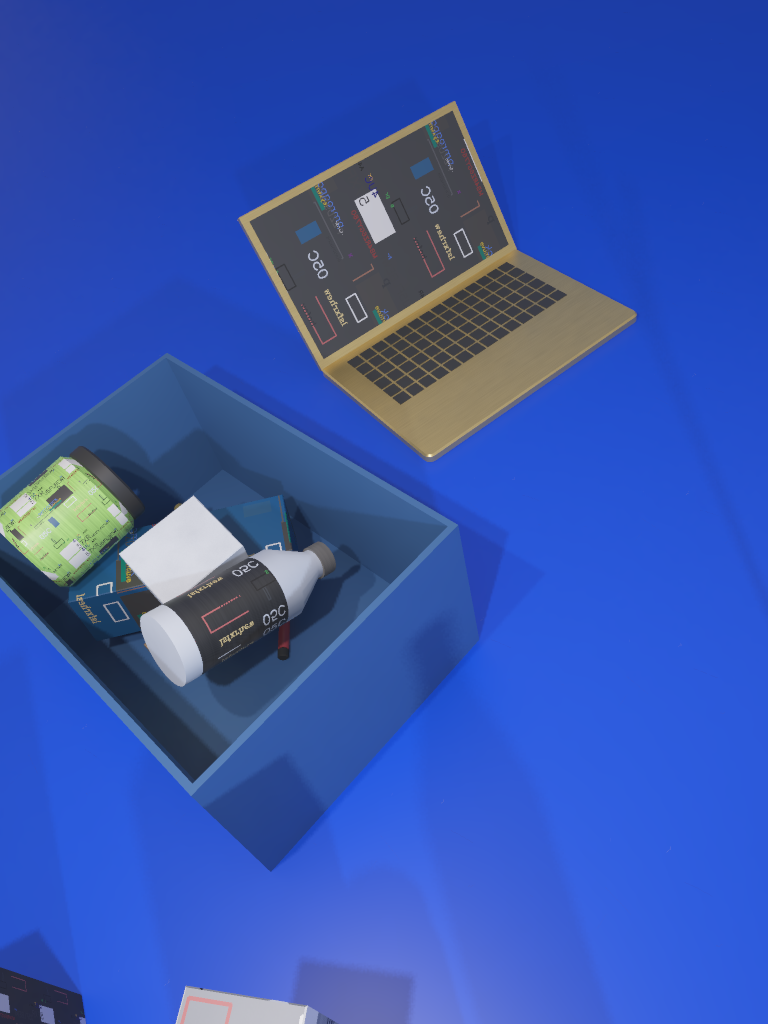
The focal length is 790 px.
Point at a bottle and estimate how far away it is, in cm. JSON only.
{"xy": [232, 610], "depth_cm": 60.9}
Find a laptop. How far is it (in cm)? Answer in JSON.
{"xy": [423, 287], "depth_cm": 101.8}
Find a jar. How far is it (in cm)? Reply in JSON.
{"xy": [70, 516], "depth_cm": 66.7}
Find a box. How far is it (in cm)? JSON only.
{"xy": [183, 551], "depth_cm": 65.5}
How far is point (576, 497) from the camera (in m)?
0.798
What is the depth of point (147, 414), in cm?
80.2
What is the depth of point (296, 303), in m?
0.953
